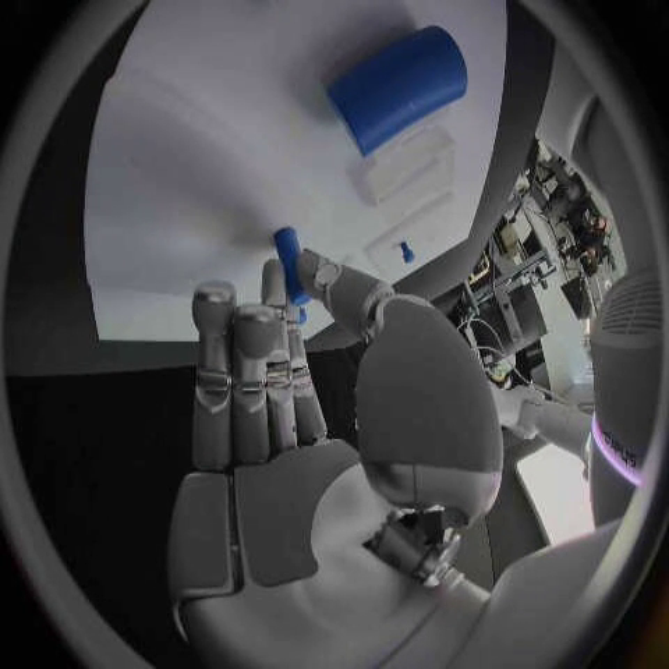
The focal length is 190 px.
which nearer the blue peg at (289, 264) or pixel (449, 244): the blue peg at (289, 264)
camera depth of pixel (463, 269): 0.461 m
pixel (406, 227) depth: 0.180 m
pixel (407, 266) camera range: 0.291 m
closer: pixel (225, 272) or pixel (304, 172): pixel (304, 172)
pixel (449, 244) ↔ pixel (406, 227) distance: 0.158 m
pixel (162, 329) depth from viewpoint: 0.164 m
